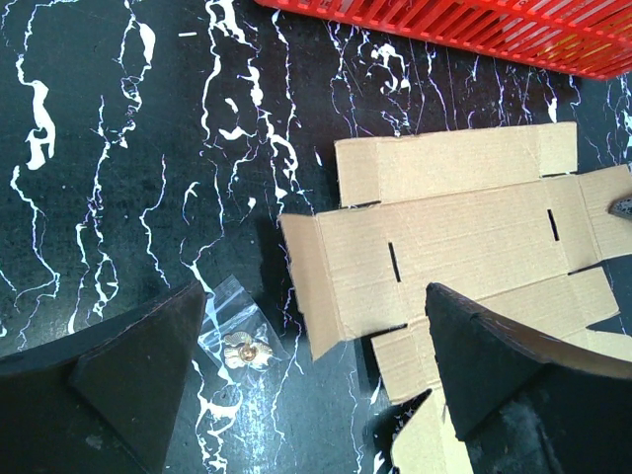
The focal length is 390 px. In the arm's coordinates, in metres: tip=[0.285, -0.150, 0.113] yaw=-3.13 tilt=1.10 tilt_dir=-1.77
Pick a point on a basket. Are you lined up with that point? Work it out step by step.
Basket: pixel (574, 37)
Going straight down, the gripper lands at: (254, 299)
Gap right in the image ~ 0.245 m
Gap up in the image ~ 0.217 m
Image right, in the arm's axes = (cos(yaw), sin(yaw)) = (cos(-3.13), sin(-3.13)) = (-1.000, -0.012)
Image up, in the arm's axes = (-sin(yaw), cos(yaw)) = (0.012, -1.000)
Move = gap right * image right + gap up * image up = 0.245 * (-1.000, -0.012) + 0.217 * (0.012, -1.000) = (-0.242, -0.220) m
New position = tip + move = (0.285, -0.150) + (-0.242, -0.220) = (0.043, -0.370) m
Length of the move = sqrt((-0.242)**2 + (-0.220)**2) = 0.327 m
Lined up (within 0.02 m)? 0.327 >= 0.02, so no
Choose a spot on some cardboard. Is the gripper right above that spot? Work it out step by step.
Cardboard: pixel (484, 212)
Going straight down, the gripper lands at: (254, 299)
Gap right in the image ~ 0.190 m
Gap up in the image ~ 0.076 m
Image right, in the arm's axes = (cos(yaw), sin(yaw)) = (cos(-3.13), sin(-3.13)) = (-1.000, -0.012)
Image up, in the arm's axes = (-sin(yaw), cos(yaw)) = (0.012, -1.000)
Move = gap right * image right + gap up * image up = 0.190 * (-1.000, -0.012) + 0.076 * (0.012, -1.000) = (-0.189, -0.078) m
New position = tip + move = (0.285, -0.150) + (-0.189, -0.078) = (0.096, -0.228) m
Length of the move = sqrt((-0.189)**2 + (-0.078)**2) = 0.204 m
Lined up (within 0.02 m)? 0.204 >= 0.02, so no
